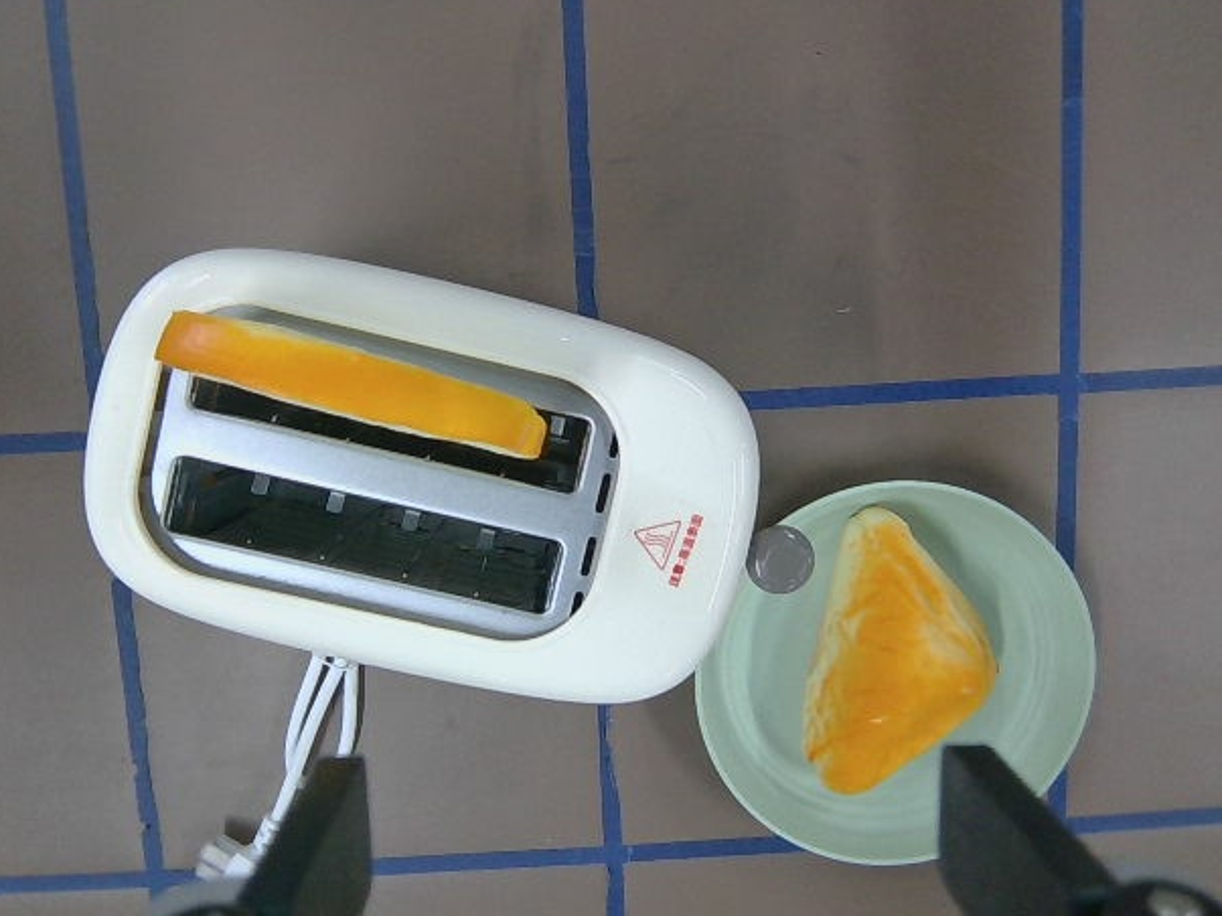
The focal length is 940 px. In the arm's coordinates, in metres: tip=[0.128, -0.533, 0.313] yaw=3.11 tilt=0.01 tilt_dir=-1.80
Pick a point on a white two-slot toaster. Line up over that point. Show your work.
White two-slot toaster: pixel (570, 572)
Where the gripper would land: (615, 570)
Gap right in the image ≈ -0.015 m
Gap up in the image ≈ -0.001 m
Image right, in the arm's axes = (cos(yaw), sin(yaw)) = (cos(3.11), sin(3.11)) = (-1.000, 0.032)
Image up, in the arm's axes = (-sin(yaw), cos(yaw)) = (-0.032, -1.000)
Move = gap right · image right + gap up · image up = -0.015 · (-1.000, 0.032) + (-0.001) · (-0.032, -1.000) = (0.015, 0.001) m
Target = tip + move = (0.128, -0.533) + (0.015, 0.001) = (0.143, -0.532) m
Length of the move = √(0.015² + 0.001²) = 0.015 m
Lined up to begin with (within 0.02 m)? 0.015 < 0.02, so yes
